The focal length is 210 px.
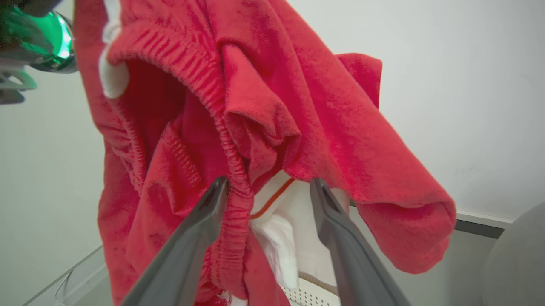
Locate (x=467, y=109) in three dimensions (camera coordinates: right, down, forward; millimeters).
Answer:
(454, -141, 453)

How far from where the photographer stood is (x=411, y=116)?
52.3 cm

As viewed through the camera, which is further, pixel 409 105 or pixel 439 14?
pixel 409 105

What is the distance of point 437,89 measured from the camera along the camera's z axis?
1.528 feet

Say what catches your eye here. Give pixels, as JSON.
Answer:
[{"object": "basket", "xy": [315, 280]}]

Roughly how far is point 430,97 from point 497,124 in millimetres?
152

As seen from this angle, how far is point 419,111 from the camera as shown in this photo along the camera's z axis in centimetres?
50.9

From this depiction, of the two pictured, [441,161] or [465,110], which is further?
[441,161]

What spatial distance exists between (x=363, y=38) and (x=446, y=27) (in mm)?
167

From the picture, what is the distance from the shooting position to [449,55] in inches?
16.65

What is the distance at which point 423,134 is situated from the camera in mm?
532

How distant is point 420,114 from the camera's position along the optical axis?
0.513 meters

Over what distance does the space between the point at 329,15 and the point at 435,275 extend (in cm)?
70.4

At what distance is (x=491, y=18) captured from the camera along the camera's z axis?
358 millimetres

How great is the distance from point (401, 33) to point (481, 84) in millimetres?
204

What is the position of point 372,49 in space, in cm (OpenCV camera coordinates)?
(25.0, -29.5, 49.4)

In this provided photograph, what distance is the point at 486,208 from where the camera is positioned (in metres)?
0.534

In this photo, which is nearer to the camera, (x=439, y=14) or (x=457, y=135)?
(x=439, y=14)
